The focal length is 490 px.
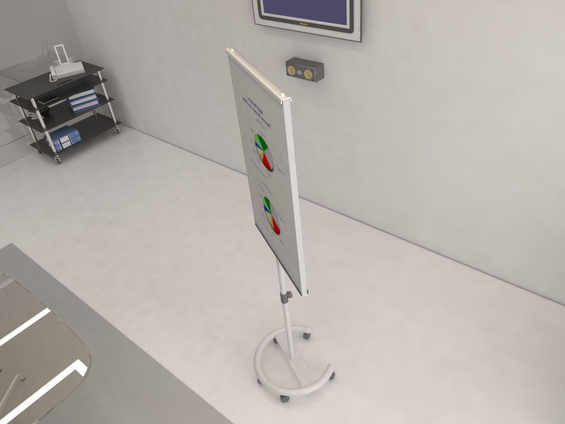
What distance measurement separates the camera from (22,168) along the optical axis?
5838mm

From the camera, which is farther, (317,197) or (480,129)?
(317,197)

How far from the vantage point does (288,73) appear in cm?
392

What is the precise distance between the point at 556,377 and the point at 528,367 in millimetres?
167

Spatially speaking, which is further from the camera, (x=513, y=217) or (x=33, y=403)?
(x=513, y=217)

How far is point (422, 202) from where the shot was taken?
387 cm

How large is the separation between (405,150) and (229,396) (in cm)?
217

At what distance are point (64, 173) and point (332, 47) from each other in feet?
11.8

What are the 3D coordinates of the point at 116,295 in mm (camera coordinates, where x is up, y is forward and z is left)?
(-685, 4012, 1364)

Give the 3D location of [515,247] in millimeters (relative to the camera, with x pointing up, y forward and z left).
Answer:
(-257, 3533, -1683)

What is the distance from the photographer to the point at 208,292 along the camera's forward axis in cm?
395

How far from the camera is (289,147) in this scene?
1.92m

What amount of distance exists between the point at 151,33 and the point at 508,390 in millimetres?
4509

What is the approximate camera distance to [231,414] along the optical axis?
3.09 metres

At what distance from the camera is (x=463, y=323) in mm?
3472

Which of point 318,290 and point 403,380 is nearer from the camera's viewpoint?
point 403,380

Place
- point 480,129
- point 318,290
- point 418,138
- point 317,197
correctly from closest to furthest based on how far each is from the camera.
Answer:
point 480,129 < point 418,138 < point 318,290 < point 317,197

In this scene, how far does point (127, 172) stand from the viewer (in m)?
5.53

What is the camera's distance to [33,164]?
588cm

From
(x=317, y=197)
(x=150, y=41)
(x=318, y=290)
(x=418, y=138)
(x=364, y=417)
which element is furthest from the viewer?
(x=150, y=41)

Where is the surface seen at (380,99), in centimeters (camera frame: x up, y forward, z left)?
(84, 362, -72)

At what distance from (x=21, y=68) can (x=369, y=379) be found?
5186 mm

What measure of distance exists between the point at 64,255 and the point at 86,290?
0.58 meters
